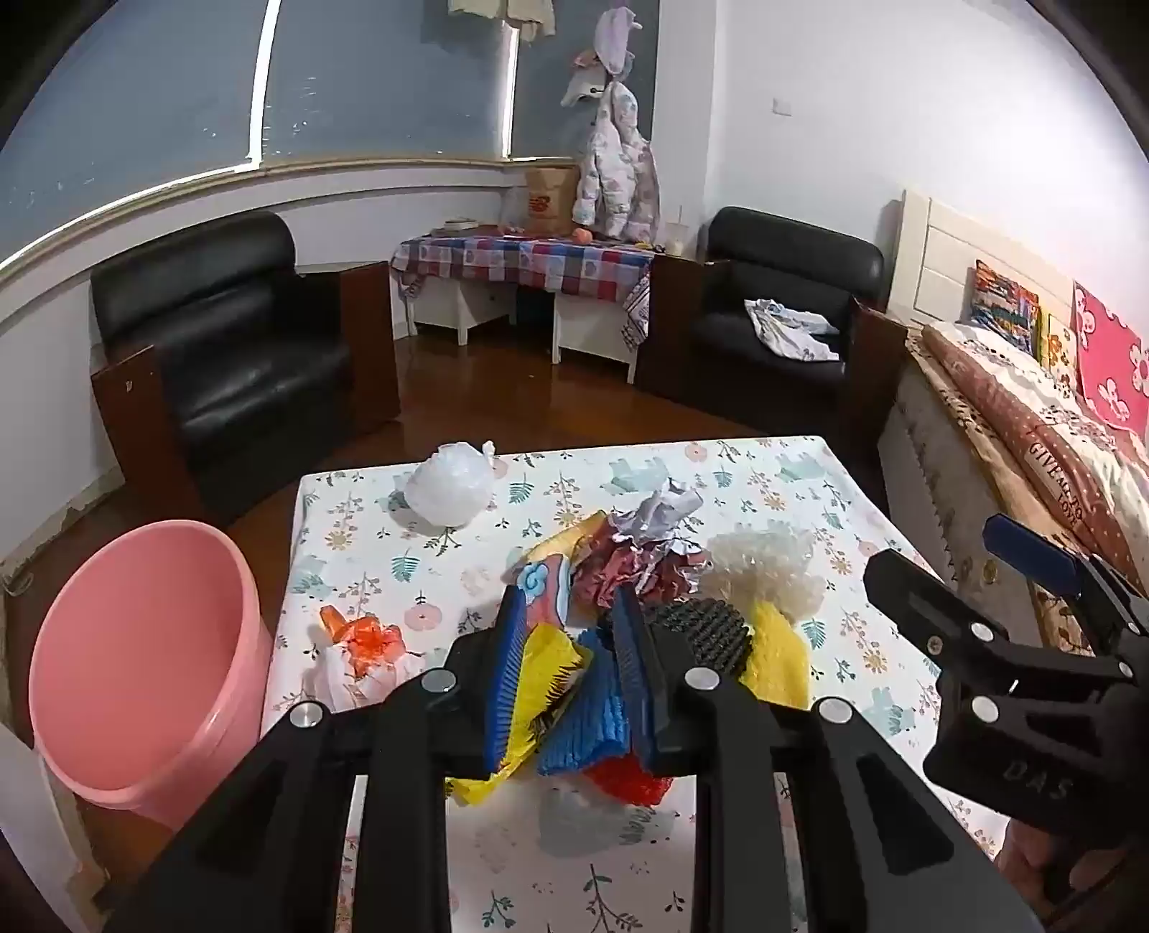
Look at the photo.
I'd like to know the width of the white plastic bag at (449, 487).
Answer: 6.1 centimetres
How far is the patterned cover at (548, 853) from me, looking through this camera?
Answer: 14.6 centimetres
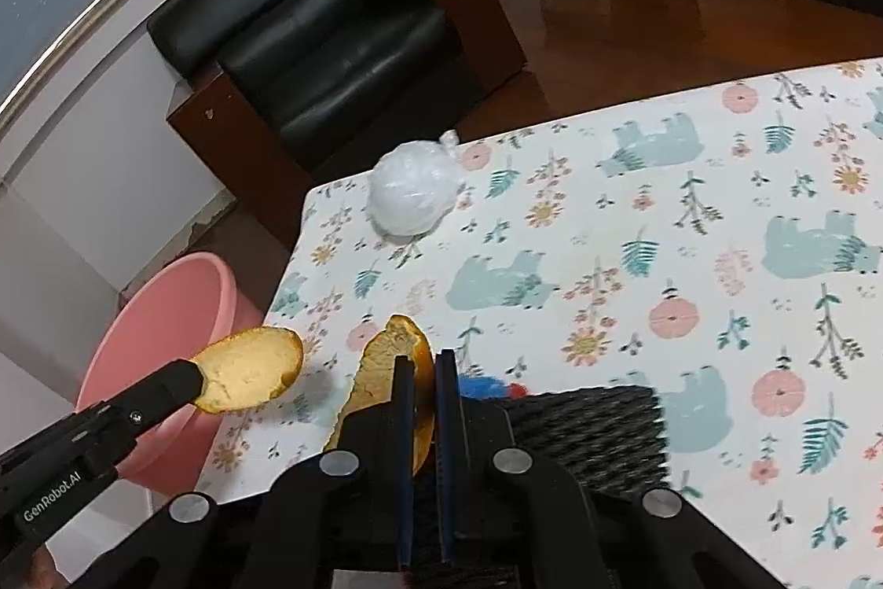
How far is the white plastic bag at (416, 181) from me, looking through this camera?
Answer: 29.3 centimetres
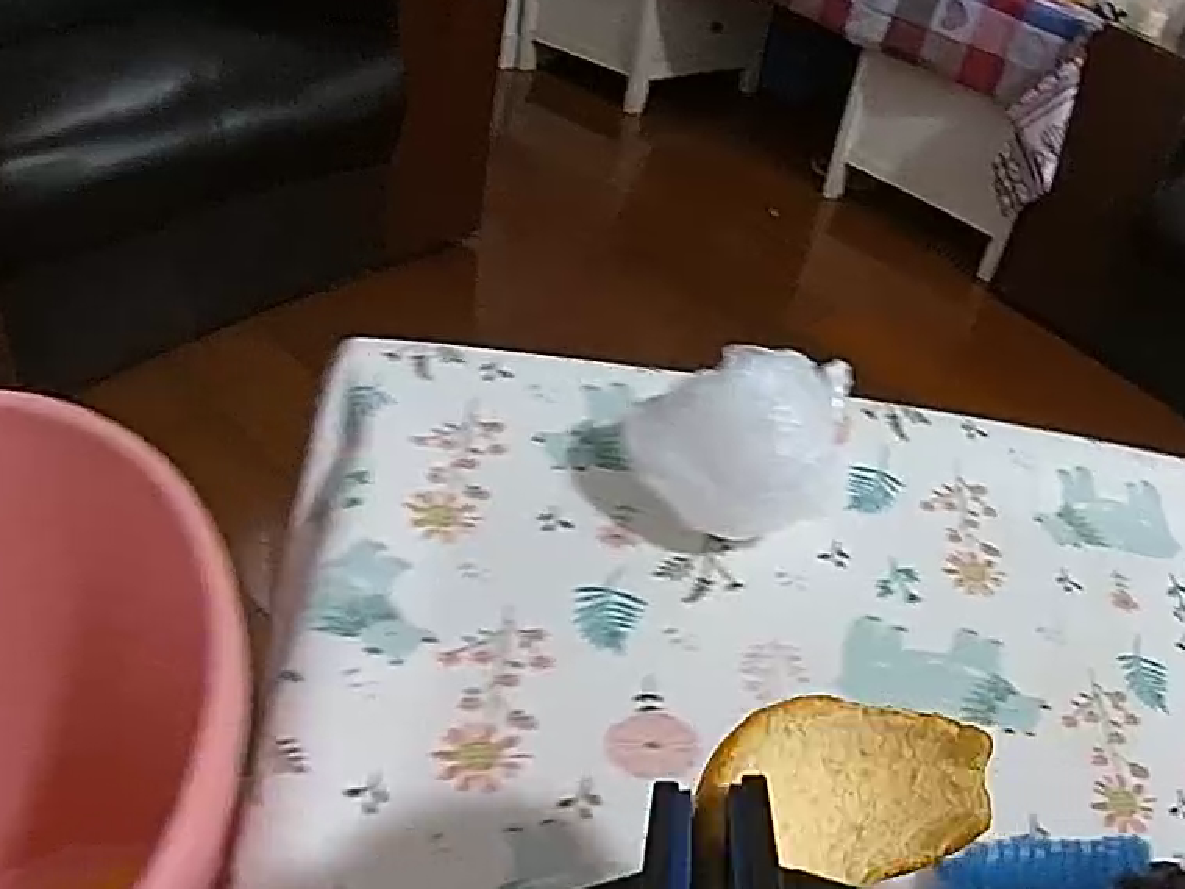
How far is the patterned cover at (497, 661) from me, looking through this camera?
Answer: 24.9 centimetres
